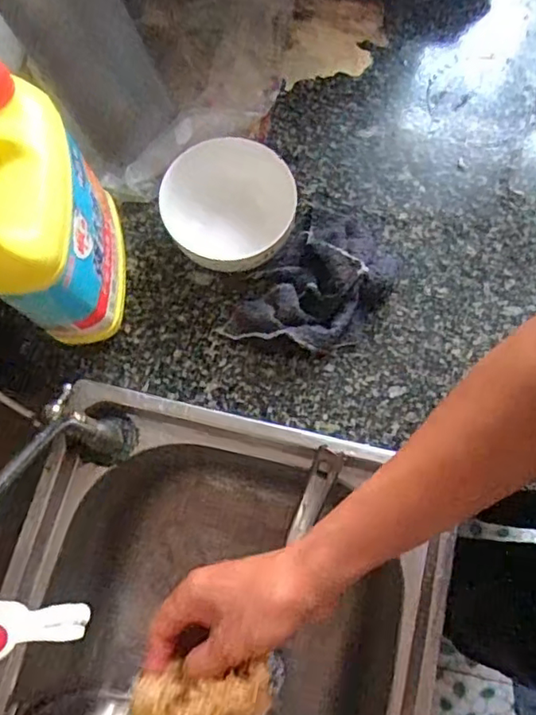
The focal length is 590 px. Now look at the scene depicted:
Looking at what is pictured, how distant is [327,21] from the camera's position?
636 mm

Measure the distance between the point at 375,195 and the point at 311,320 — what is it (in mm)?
155

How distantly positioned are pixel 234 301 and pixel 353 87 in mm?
270

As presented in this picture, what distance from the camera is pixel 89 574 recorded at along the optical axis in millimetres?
636

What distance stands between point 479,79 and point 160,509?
574 mm

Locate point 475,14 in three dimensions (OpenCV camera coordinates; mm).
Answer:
(231, -380, 630)

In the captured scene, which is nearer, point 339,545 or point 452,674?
point 339,545

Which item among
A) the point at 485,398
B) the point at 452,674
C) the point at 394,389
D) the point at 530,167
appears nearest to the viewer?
the point at 485,398

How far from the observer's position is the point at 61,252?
1.301 ft

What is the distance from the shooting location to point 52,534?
512 mm

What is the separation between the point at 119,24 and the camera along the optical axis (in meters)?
0.532

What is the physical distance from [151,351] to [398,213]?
0.890ft

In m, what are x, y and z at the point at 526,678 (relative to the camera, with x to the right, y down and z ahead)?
(0.330, 0.407, 0.746)

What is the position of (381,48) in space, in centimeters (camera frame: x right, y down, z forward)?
(12.4, -33.7, 62.5)

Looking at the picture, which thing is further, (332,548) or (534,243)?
(534,243)

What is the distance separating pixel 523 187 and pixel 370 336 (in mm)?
222

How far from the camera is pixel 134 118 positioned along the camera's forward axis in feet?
1.918

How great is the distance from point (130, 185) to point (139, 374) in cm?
18.9

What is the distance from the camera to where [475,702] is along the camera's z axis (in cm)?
114.4

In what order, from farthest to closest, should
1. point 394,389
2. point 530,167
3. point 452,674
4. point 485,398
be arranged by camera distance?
1. point 452,674
2. point 530,167
3. point 394,389
4. point 485,398

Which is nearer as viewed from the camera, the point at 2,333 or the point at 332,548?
the point at 332,548

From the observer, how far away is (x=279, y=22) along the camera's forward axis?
0.638 metres

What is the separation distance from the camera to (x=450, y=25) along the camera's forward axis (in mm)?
631
